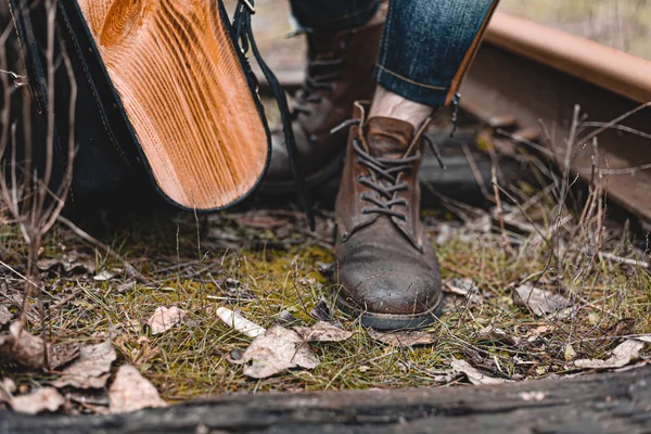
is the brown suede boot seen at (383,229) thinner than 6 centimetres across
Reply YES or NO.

NO

